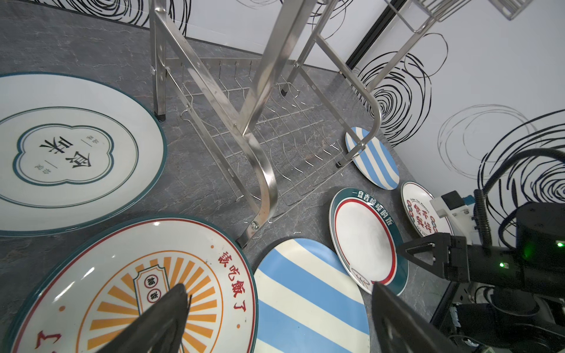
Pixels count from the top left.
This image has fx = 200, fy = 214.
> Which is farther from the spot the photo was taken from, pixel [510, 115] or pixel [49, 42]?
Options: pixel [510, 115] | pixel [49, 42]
pixel [510, 115]
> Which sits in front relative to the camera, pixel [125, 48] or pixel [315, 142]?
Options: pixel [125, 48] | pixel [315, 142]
pixel [125, 48]
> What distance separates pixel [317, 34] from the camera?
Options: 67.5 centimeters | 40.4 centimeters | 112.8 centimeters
40.4 centimeters
